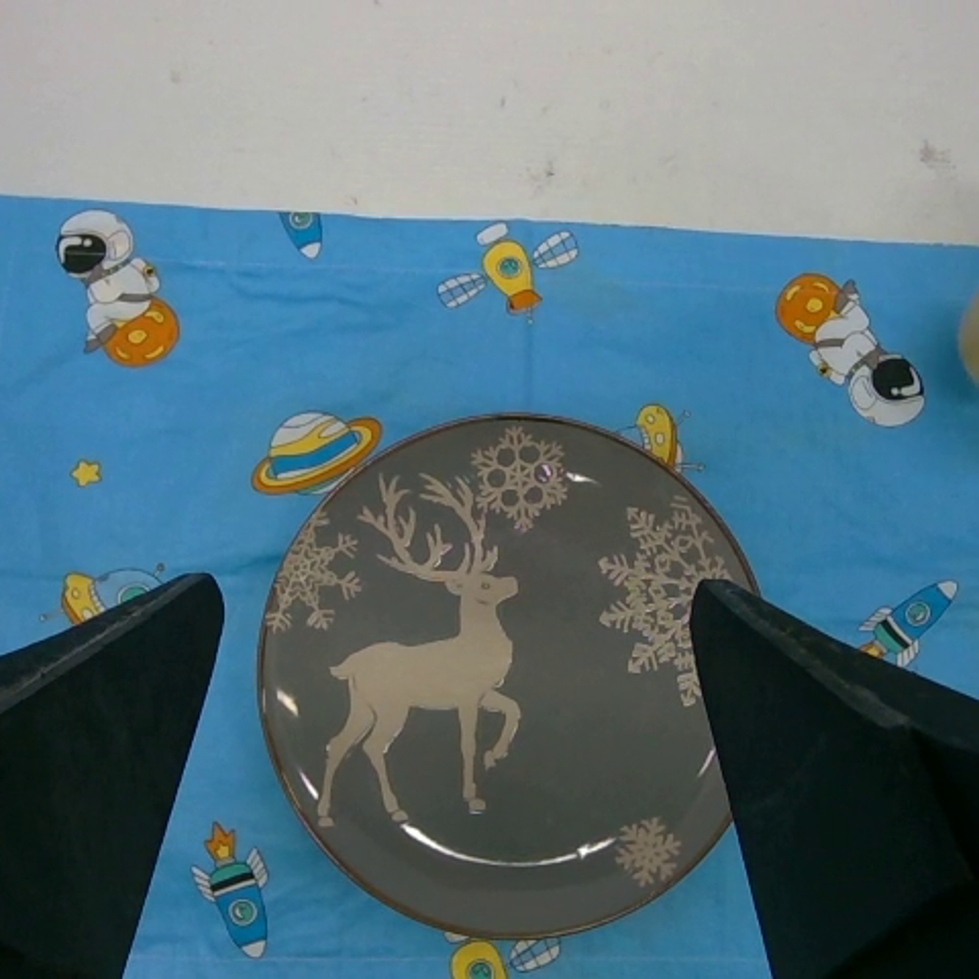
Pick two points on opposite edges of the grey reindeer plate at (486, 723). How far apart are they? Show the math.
Real span ≈ 21.2 cm
Edge pixels: (473, 935), (528, 416)
Apparent span = √((528 - 473)² + (935 - 416)²) = 522 px
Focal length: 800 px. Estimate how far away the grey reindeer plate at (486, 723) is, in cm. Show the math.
Depth = focal length × real span / apparent span = 800 × 21.2 / 522 = 32.5 cm
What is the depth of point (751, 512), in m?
0.36
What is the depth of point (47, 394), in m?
0.36
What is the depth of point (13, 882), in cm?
8.5
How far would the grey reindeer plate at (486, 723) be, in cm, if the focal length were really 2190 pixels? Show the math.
Depth = focal length × real span / apparent span = 2190 × 21.2 / 522 = 88.9 cm
